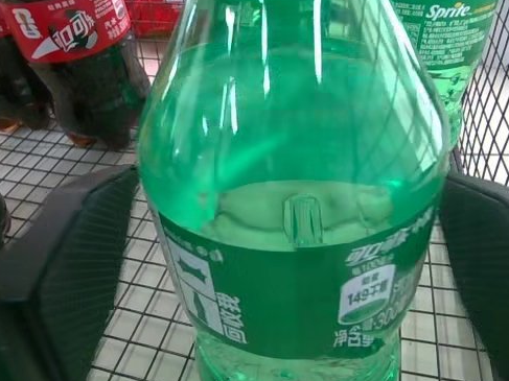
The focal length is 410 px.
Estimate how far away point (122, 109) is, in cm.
25.7
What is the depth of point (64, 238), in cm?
6.3
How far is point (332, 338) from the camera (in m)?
0.080
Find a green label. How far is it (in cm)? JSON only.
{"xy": [321, 301], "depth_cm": 7.2}
